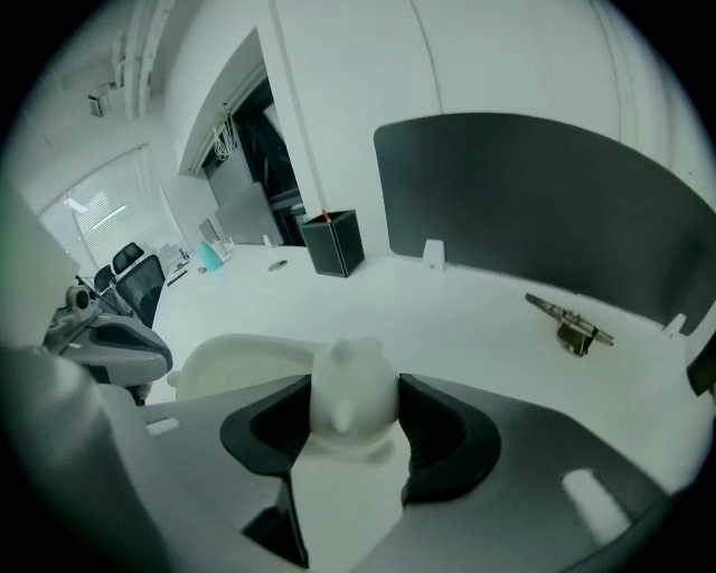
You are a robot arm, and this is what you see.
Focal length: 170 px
1. depth from camera for the surface at [346, 191]
(in centimetres) Use a full sentence.
The camera's distance to the surface at [346, 191] comes out to 54.5 centimeters.
2. Is a small white eared figurine visible? Write 1 for yes and 0 for no.
1
